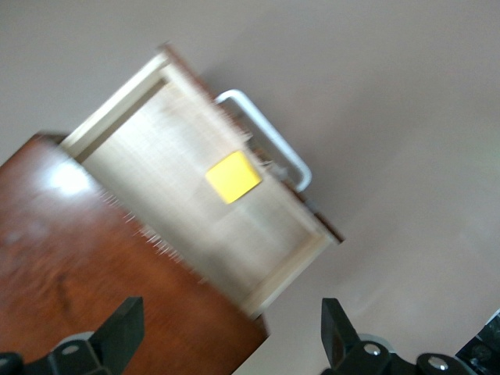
Suppose the right arm holds the drawer located at (x=155, y=141) and the left arm holds the yellow block located at (x=233, y=176), each across its width. Which arm has its fingers closer together, left arm or right arm?
left arm

Suppose the yellow block located at (x=233, y=176) gets the label 'larger item' and the drawer located at (x=155, y=141) gets 'smaller item'. Is that labeling mistaken?
yes

